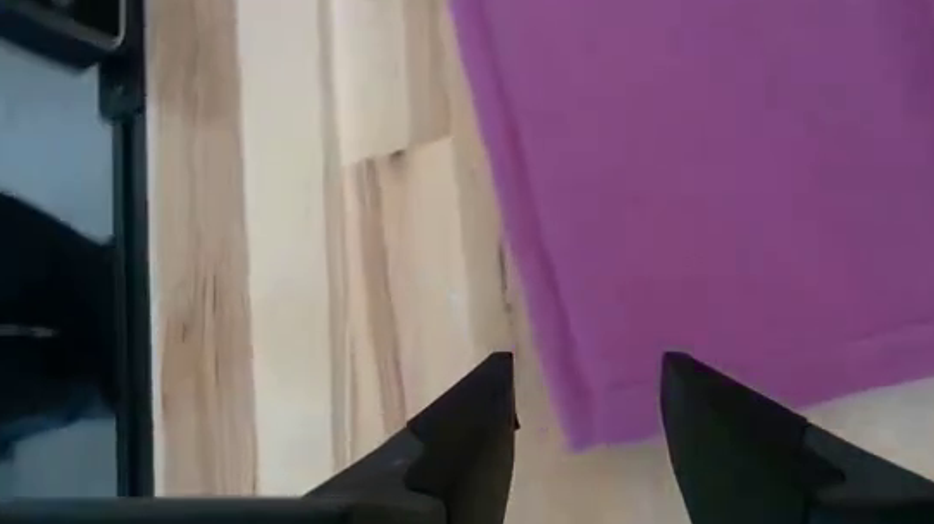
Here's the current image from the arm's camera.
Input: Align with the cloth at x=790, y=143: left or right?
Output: Right.
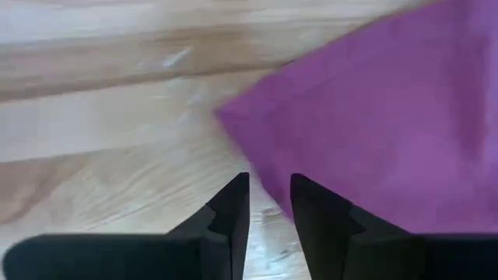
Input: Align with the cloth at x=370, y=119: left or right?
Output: Right.
